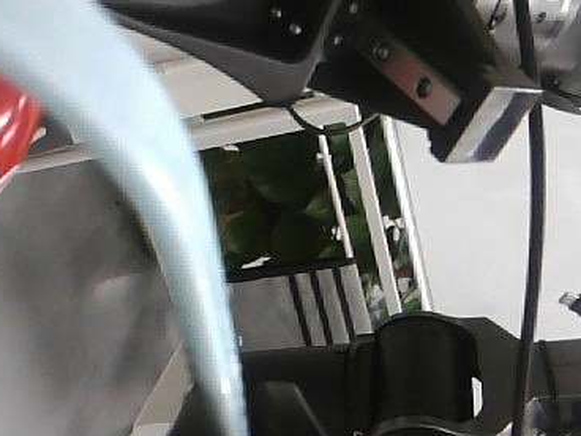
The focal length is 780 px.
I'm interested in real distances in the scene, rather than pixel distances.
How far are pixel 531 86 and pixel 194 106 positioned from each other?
1398 mm

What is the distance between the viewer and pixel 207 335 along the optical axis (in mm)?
88

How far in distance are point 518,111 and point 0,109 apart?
122 mm

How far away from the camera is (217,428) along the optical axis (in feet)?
0.280

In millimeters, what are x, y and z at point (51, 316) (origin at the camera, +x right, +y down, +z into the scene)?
(-560, 232, 1796)

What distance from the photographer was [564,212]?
4.011ft

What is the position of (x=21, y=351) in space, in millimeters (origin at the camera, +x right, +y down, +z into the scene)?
(-588, 292, 1670)

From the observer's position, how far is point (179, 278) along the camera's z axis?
0.085 meters

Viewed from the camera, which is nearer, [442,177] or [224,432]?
[224,432]

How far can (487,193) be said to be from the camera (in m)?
1.237

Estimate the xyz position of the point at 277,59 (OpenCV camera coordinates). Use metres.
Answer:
(-0.004, -0.041, 0.202)

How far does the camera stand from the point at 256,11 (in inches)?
7.95

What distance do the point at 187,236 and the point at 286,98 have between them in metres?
0.136

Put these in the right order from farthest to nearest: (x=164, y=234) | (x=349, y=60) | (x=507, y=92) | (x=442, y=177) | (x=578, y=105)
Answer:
(x=442, y=177), (x=578, y=105), (x=349, y=60), (x=507, y=92), (x=164, y=234)

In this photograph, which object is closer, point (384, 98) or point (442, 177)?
point (384, 98)

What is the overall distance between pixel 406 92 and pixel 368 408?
274 millimetres

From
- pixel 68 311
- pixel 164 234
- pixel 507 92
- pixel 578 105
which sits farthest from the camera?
pixel 68 311

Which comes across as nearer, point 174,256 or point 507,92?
point 174,256

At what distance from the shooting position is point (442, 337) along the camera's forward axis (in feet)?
1.523

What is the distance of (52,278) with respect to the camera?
181.5cm

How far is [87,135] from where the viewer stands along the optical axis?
0.071 meters

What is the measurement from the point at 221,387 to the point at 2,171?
0.381 feet

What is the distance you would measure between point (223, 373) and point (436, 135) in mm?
138
